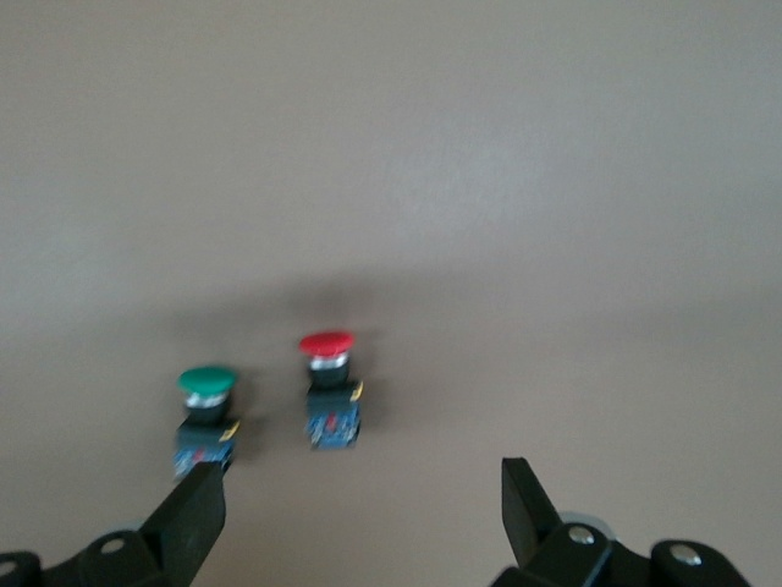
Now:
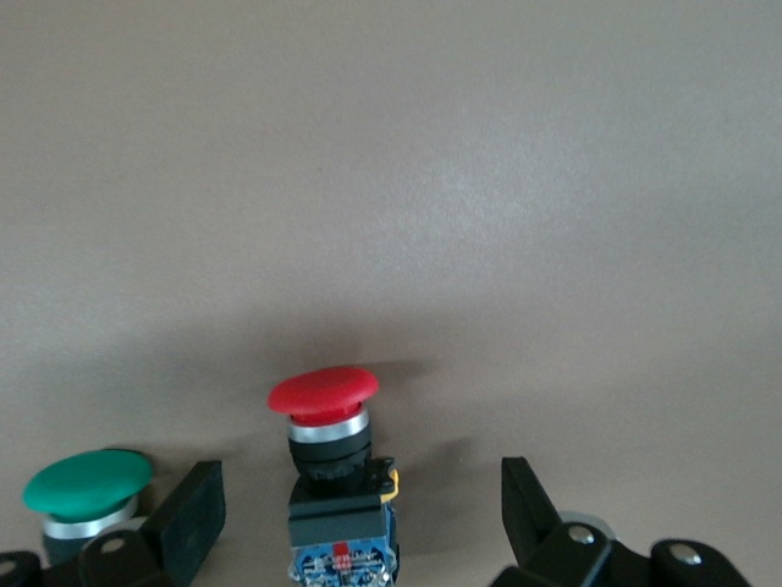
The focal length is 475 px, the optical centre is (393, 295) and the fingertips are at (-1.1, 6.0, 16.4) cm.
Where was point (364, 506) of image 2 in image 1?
[344, 399]
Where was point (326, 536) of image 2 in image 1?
[324, 413]
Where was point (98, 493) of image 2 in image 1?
[214, 385]
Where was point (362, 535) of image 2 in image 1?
[342, 413]
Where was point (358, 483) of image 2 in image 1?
[341, 387]
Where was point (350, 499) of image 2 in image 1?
[337, 394]
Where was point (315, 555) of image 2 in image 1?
[318, 422]
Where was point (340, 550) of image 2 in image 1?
[330, 420]
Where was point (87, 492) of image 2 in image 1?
[208, 383]
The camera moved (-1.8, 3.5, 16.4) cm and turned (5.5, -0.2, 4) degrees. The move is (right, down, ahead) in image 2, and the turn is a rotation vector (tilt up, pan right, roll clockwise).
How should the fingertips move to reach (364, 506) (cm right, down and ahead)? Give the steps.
In image 1: (344, 399)
Lens distortion: small
Corrected for the turn = (344, 399) rotated by (-5.5, 0.2, -4) degrees = (354, 451)
Shift in y = 451 - 506 = -55 px
Pixels from centre = 451 - 295 = 156 px
Depth = (focal length * move down - pixels from centre * move ahead) / shift = (475 * 3.5 - 156 * 16.4) / (-55) = (1662.5 - 2558.4) / (-55) = -895.9 / (-55) = 16.3 cm
Right of the camera = (x - centre x) * depth / focal length = (364 - 393) * 16.3 / 475 = -1.0 cm
Down from the camera = (y - centre y) * depth / focal length = (506 - 295) * 16.3 / 475 = 7.2 cm
Offset = (right, down, depth) - fingertips = (-1.0, 7.2, 16.3) - (-1.1, 6.0, 16.4) = (0.1, 1.2, -0.1) cm
Would closing now pinch that exact spot? maybe
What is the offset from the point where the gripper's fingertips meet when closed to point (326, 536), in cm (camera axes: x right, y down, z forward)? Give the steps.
In image 1: (324, 413)
Lens distortion: small
Corrected for the turn = (324, 413) rotated by (-5.5, 0.2, -4) degrees = (334, 467)
Shift in y = 467 - 536 = -69 px
Pixels from centre = 467 - 295 = 172 px
Depth = (focal length * move down - pixels from centre * move ahead) / shift = (475 * 3.5 - 172 * 16.4) / (-69) = (1662.5 - 2820.8) / (-69) = -1158.3 / (-69) = 16.8 cm
Right of the camera = (x - centre x) * depth / focal length = (326 - 393) * 16.8 / 475 = -2.4 cm
Down from the camera = (y - centre y) * depth / focal length = (536 - 295) * 16.8 / 475 = 8.5 cm
Offset = (right, down, depth) - fingertips = (-2.4, 8.5, 16.8) - (-1.1, 6.0, 16.4) = (-1.3, 2.5, 0.4) cm
Would closing now pinch that exact spot? no
